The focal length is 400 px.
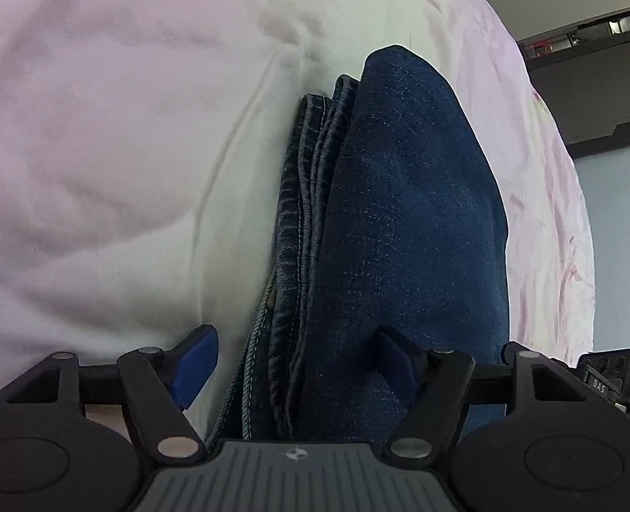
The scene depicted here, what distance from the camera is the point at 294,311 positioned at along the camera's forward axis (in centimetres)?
13.8

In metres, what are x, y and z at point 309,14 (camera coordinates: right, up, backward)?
(-0.001, 0.121, -0.173)

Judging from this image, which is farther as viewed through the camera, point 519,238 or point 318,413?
point 519,238

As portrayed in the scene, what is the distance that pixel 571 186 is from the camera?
76.2 cm

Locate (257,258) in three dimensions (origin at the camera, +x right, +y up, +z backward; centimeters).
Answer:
(-2.0, -0.1, -14.1)

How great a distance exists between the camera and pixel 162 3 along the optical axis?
0.107 meters

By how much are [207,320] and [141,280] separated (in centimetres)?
2.7

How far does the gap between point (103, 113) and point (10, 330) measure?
0.064 meters

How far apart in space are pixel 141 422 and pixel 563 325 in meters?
0.798

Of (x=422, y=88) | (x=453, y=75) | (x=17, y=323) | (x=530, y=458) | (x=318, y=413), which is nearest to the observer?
(x=530, y=458)

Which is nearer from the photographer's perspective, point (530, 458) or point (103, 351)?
point (530, 458)

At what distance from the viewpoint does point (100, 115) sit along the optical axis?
0.094m

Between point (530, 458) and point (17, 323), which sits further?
point (17, 323)

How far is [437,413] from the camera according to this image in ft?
0.236

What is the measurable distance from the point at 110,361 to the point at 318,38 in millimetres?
171

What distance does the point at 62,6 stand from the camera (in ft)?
0.252

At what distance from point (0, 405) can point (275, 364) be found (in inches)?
3.50

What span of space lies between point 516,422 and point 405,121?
134 mm

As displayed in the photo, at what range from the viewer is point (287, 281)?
14.1cm

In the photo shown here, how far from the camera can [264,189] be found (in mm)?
145

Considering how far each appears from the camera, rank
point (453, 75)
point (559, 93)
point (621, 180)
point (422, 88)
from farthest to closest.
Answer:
point (559, 93) → point (621, 180) → point (453, 75) → point (422, 88)

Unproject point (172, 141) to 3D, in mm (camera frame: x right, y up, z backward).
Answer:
(-44, 35, -114)

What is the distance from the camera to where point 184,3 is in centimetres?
11.4
